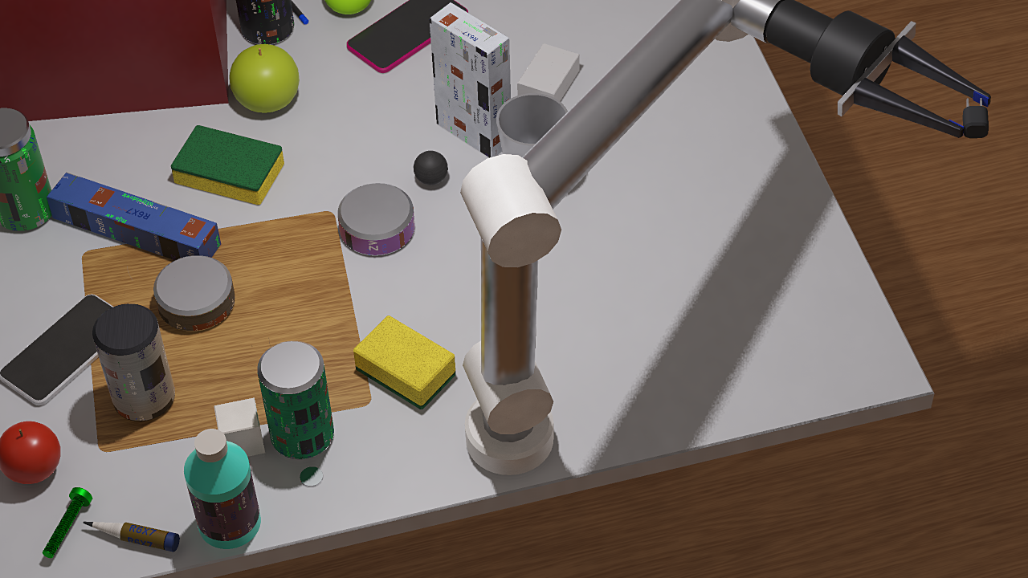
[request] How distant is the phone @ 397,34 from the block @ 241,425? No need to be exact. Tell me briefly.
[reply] Between the block @ 241,425 and the phone @ 397,34, the distance is 0.6 m.
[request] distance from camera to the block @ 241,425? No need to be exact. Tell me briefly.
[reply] Measured from the camera, the block @ 241,425 is 2.0 m away.
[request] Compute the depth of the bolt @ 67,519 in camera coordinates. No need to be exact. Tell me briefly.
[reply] In this image, the depth of the bolt @ 67,519 is roughly 1.9 m.
